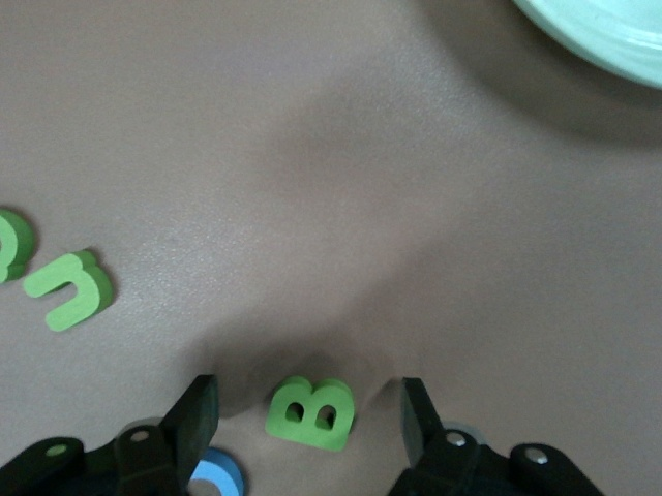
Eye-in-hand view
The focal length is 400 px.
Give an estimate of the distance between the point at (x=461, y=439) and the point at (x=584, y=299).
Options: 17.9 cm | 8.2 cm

8.2 cm

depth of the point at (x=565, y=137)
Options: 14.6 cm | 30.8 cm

14.6 cm

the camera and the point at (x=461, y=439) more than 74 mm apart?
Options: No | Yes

Yes

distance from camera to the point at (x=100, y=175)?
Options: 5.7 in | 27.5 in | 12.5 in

5.7 in

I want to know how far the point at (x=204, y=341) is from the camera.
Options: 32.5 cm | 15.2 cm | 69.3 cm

15.2 cm

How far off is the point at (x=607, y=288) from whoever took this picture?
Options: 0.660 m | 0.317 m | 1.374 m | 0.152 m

0.152 m

